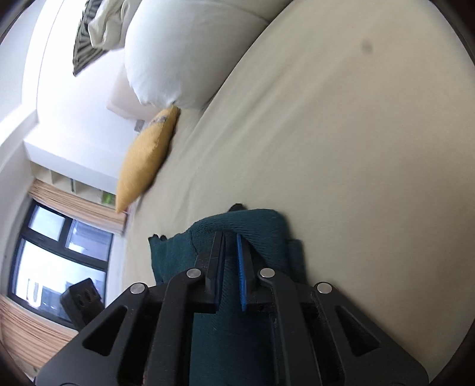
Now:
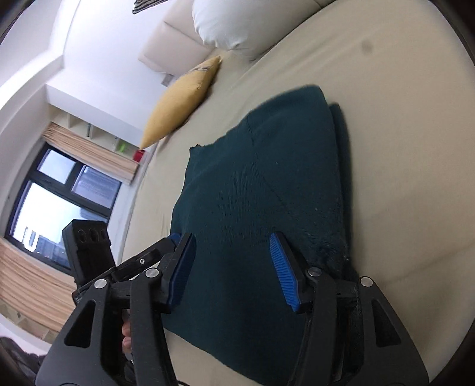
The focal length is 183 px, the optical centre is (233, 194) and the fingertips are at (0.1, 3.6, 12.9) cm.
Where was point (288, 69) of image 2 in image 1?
[229, 136]
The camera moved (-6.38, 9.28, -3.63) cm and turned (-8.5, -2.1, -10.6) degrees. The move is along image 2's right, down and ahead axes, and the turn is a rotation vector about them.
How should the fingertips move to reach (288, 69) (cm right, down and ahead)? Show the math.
Match in image 1: (229, 136)
Lens distortion: too large to triangulate
Depth by eye ≈ 21.1 cm
Right of the camera ≈ 8.0 cm
Down from the camera ≈ -18.0 cm
Offset = (right, down, depth) - fingertips = (8.0, -18.0, 21.1) - (0.1, 3.6, 12.9) = (7.9, -21.6, 8.2) cm
Would closing now pinch that exact spot? no
